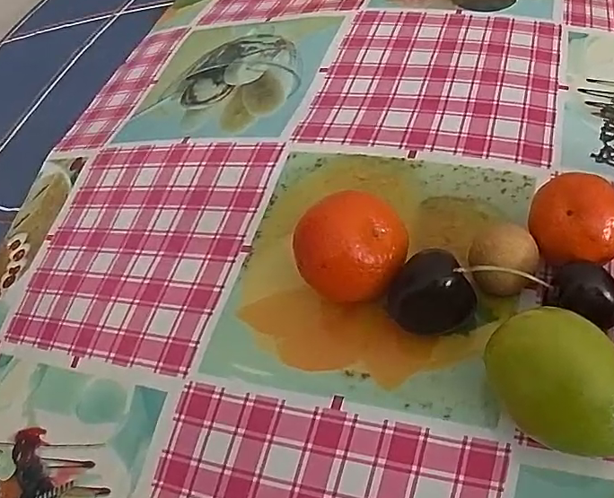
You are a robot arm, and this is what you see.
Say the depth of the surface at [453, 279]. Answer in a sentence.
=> Along the camera's viewing axis, the surface at [453, 279] is 17.8 centimetres out.
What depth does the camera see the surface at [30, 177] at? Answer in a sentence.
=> Relative to the camera, the surface at [30, 177] sits at a depth of 33.1 centimetres.
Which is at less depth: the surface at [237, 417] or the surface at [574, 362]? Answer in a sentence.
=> Comparing the surface at [237, 417] and the surface at [574, 362], the smaller distance from the camera belongs to the surface at [574, 362].
